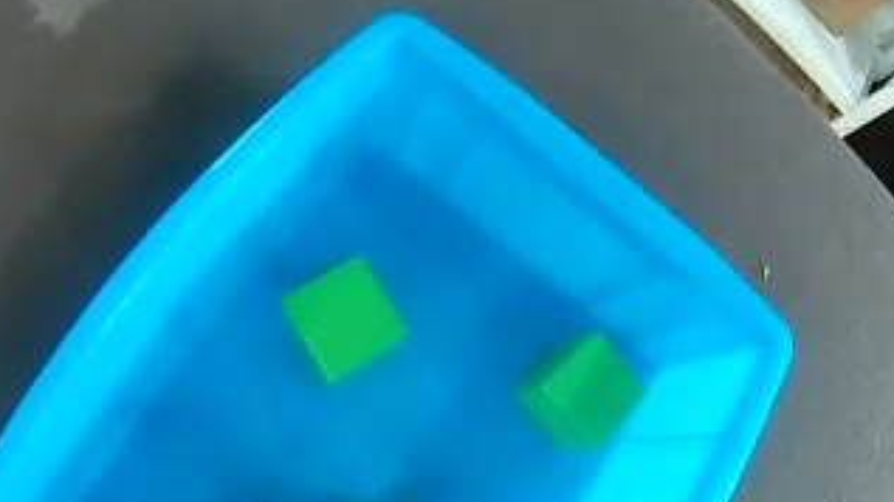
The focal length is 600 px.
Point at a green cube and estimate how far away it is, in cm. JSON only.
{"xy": [342, 314], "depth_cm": 17.3}
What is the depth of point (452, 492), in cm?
20.2
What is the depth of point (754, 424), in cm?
16.8
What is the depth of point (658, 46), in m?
0.282
